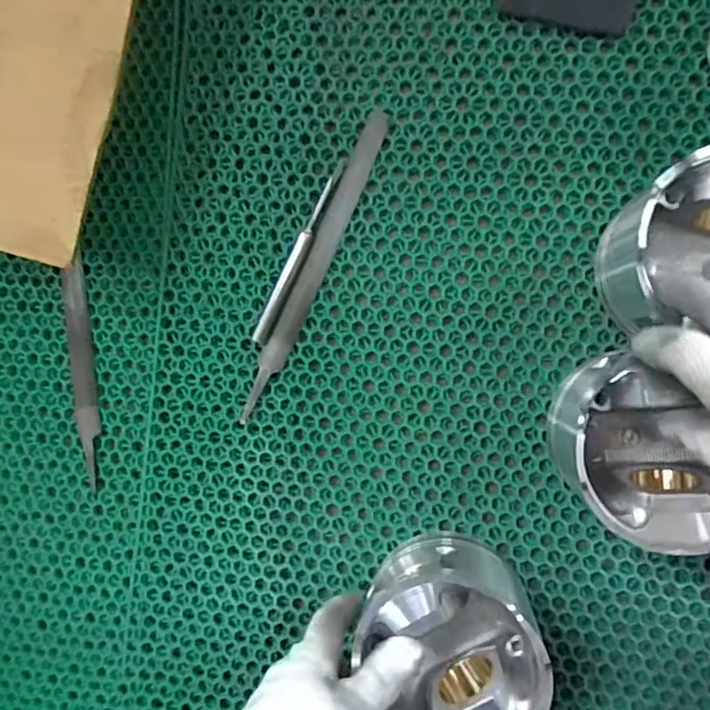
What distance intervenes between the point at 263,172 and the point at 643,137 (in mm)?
266

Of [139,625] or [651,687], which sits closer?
[651,687]

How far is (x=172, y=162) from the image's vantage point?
17.97 inches

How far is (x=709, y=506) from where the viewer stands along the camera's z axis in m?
0.325

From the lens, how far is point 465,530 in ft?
1.398

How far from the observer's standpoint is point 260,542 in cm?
44.6

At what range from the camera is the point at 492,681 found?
359 mm

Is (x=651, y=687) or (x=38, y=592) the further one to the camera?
(x=38, y=592)

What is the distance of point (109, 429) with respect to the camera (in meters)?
0.466

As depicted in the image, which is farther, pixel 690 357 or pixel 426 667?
pixel 426 667

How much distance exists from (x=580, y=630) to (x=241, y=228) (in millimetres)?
374

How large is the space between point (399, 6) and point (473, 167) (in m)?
0.128

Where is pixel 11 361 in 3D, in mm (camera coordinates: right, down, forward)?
(-275, 5, 480)

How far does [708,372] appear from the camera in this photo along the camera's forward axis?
0.888 feet

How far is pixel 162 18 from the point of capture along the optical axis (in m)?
0.456

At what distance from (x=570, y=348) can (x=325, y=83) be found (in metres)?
0.259

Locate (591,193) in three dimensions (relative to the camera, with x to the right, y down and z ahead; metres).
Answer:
(0.163, -0.111, 0.412)

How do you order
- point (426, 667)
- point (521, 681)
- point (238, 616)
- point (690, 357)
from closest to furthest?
point (690, 357)
point (521, 681)
point (426, 667)
point (238, 616)

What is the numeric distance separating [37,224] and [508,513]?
37.3 cm

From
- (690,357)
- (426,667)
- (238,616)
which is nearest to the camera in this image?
(690,357)

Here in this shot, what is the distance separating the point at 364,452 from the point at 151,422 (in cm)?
16.6

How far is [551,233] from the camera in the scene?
0.417m

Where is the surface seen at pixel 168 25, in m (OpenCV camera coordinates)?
(-0.142, -0.250, 0.456)
